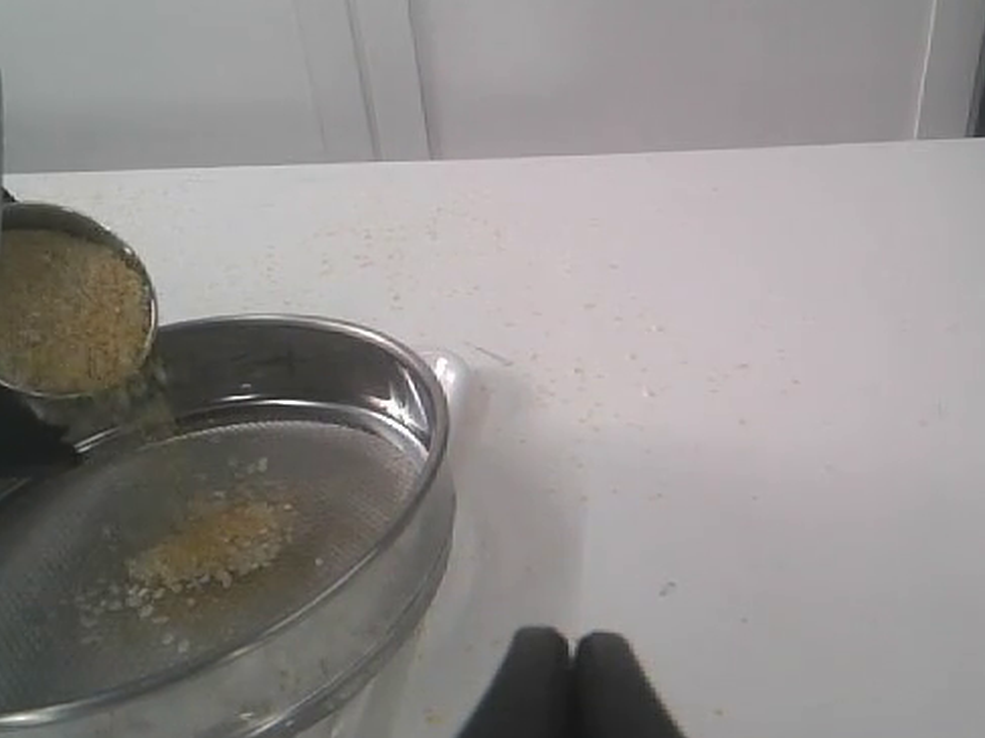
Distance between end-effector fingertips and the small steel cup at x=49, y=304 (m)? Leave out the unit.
0.259
